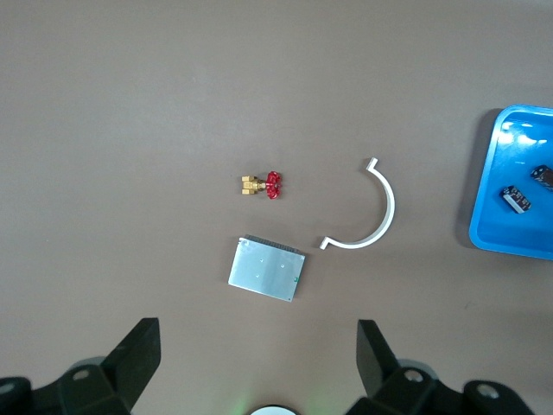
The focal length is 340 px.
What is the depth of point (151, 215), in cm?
68.3
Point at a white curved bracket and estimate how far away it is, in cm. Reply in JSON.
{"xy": [390, 201], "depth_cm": 62.2}
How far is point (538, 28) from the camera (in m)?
0.585
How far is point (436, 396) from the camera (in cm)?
9.9
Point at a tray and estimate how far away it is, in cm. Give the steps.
Pixel: (521, 146)
Edge pixels: (511, 106), (511, 253)
Size in the image = 253 − 106 = 147 px
True size ≈ 26.6 cm
Depth = focal length × true size / size in the image = 340 × 26.6 / 147 = 61.5 cm
